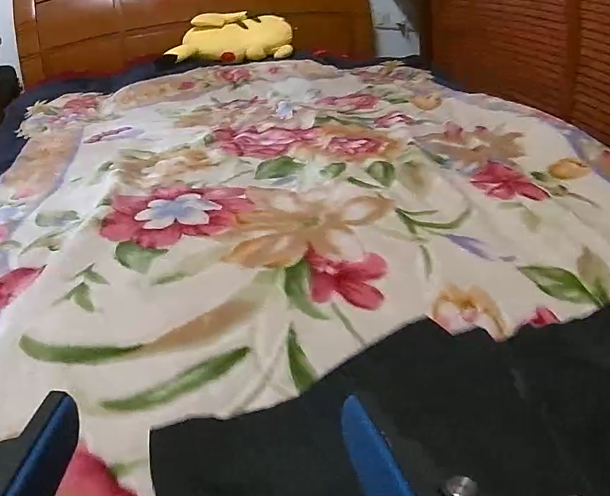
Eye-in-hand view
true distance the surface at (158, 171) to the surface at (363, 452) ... 64.9 centimeters.
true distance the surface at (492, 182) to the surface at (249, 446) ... 55.2 centimeters.
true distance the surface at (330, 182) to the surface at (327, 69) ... 87.7 centimeters.
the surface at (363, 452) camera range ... 9.8 centimeters.
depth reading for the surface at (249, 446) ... 24.5 centimeters.
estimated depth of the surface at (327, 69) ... 134.9 centimeters.
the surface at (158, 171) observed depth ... 67.1 centimeters.
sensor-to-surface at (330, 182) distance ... 62.2 centimeters.
